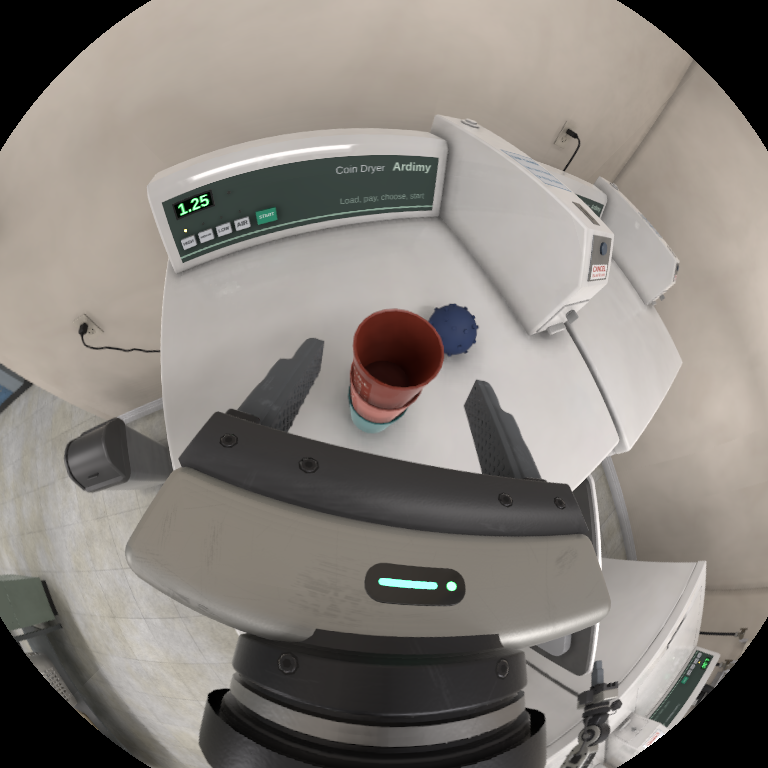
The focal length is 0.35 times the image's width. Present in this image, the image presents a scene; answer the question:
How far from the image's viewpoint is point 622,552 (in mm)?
1151

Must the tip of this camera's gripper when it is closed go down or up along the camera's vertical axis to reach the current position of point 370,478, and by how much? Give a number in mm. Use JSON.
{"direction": "down", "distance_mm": 27}

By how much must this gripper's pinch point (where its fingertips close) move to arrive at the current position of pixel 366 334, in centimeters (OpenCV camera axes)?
(-2.1, -3.0, 3.8)

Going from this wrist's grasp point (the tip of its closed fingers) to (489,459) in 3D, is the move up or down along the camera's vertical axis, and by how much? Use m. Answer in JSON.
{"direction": "down", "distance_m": 0.039}

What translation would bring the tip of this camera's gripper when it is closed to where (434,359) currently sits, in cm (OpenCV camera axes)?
(2.7, -1.2, 3.3)

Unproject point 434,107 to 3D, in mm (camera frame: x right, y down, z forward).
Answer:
(123, -675, 404)

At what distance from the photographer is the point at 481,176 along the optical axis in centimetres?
34.6

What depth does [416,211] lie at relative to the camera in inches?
18.27

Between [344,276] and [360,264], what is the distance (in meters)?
0.038

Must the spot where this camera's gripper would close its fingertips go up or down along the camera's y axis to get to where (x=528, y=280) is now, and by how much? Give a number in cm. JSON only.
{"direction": "up", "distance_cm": 15.7}

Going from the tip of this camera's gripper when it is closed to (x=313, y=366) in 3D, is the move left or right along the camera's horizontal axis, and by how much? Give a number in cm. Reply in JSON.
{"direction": "left", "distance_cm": 4.3}

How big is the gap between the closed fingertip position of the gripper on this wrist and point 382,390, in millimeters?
20

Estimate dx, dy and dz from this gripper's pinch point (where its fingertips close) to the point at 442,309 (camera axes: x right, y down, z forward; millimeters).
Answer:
(66, -89, 176)

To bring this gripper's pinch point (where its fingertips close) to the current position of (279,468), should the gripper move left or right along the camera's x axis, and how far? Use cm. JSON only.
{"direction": "left", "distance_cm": 3.1}

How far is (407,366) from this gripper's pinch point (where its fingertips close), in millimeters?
81

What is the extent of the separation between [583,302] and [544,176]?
215 millimetres

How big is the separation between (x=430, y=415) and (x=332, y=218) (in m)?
0.374

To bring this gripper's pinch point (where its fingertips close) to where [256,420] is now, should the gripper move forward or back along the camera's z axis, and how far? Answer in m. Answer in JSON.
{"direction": "back", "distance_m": 0.075}

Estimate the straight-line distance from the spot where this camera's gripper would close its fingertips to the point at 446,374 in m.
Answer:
0.217

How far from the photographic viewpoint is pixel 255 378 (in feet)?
1.024
